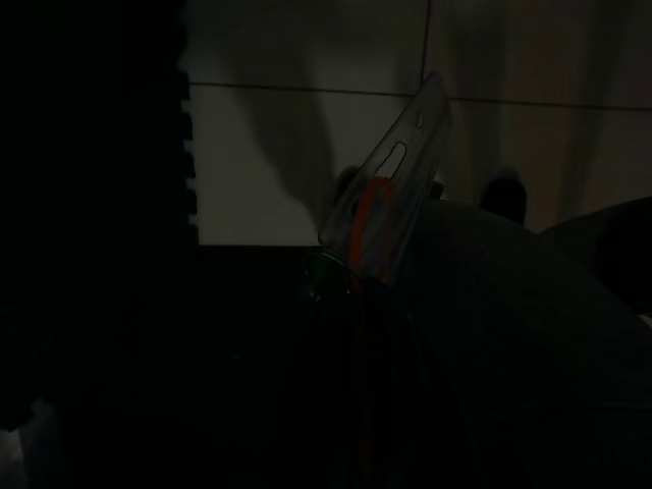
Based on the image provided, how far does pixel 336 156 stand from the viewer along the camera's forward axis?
584mm

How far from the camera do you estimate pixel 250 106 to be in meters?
0.554

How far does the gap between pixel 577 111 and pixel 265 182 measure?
0.453 m

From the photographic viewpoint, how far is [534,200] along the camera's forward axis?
1.997 feet

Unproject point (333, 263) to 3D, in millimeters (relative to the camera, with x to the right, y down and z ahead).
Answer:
(2, 5, 112)

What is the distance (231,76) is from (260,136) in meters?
0.084

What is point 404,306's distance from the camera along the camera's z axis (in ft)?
0.294

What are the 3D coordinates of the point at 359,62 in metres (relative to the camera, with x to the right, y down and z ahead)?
(0.042, -0.242, 0.539)

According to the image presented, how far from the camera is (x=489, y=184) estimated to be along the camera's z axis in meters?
0.599

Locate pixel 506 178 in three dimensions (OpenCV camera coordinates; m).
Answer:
(0.263, -0.098, 0.595)

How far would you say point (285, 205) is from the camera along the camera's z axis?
0.603m

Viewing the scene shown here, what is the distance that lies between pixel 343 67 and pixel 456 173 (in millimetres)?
216

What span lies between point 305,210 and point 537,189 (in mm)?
346

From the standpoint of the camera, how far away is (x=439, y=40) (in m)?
0.536

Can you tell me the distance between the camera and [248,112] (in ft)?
1.828

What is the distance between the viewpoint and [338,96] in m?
0.555

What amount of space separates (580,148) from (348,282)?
62.4 centimetres

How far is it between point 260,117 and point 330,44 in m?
0.133
